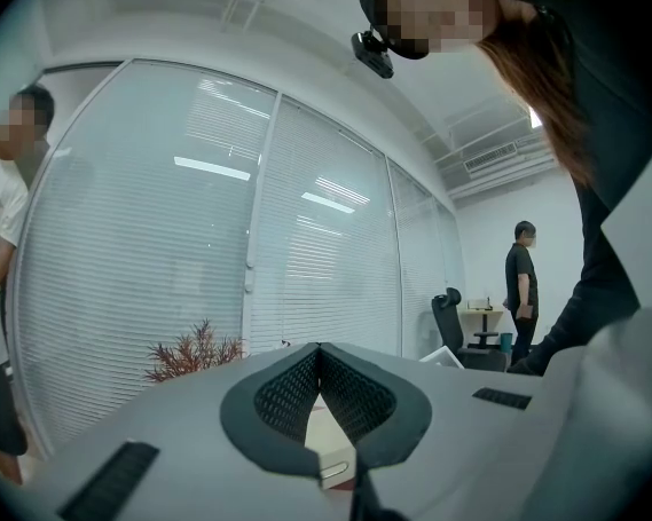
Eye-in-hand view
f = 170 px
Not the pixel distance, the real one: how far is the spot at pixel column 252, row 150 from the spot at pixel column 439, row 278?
Roughly 2089 mm.
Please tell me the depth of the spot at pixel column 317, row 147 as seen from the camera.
Roughly 979 mm.
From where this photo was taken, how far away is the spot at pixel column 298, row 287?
Roughly 769 mm.
